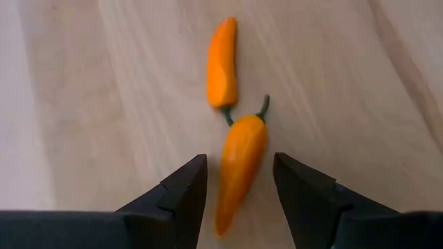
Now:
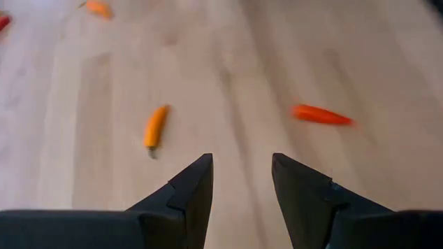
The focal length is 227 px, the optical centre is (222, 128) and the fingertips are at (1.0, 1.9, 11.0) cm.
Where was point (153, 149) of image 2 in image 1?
[229, 110]
